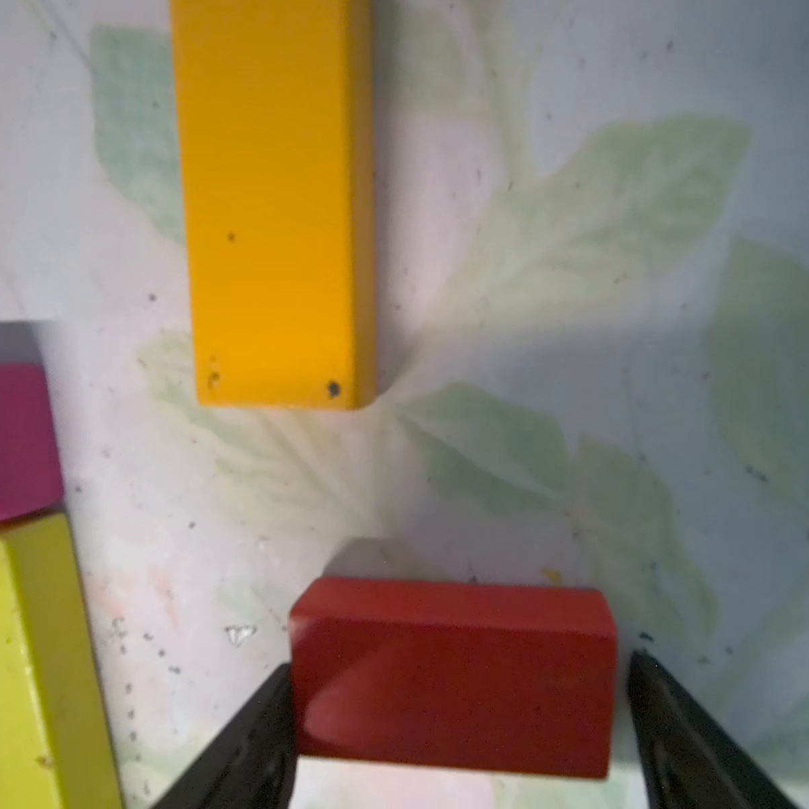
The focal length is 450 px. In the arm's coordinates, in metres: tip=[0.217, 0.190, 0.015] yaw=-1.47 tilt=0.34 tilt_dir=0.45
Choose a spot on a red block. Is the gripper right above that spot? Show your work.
Red block: pixel (456, 674)
Where the gripper would land: (470, 674)
Gap right in the picture ≈ -0.002 m
Gap up in the picture ≈ 0.008 m
Picture right, in the arm's axes = (cos(yaw), sin(yaw)) = (cos(-1.47), sin(-1.47)) = (0.101, -0.995)
Picture up, in the arm's axes = (-sin(yaw), cos(yaw)) = (0.995, 0.101)
Move = gap right · picture right + gap up · picture up = -0.002 · (0.101, -0.995) + 0.008 · (0.995, 0.101) = (0.008, 0.003) m
Goal = tip + move = (0.217, 0.190) + (0.008, 0.003) = (0.225, 0.193) m
Length of the move = √(0.008² + 0.003²) = 0.009 m
Lined up (within 0.02 m)? 0.009 < 0.02, so yes
